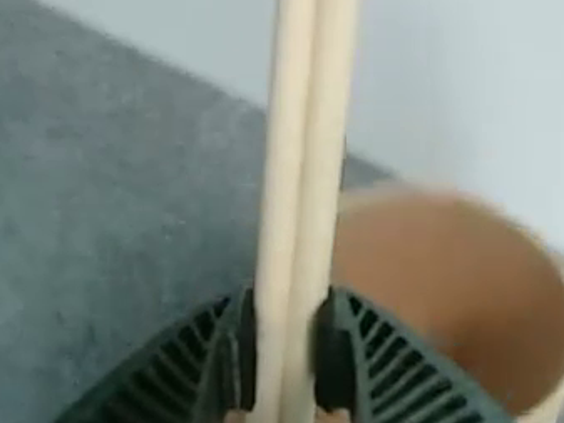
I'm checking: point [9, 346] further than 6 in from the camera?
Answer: yes
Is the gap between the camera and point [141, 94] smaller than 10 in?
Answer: no
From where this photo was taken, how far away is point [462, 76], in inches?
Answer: roughly 18.1 in
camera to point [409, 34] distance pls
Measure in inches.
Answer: roughly 18.8 in
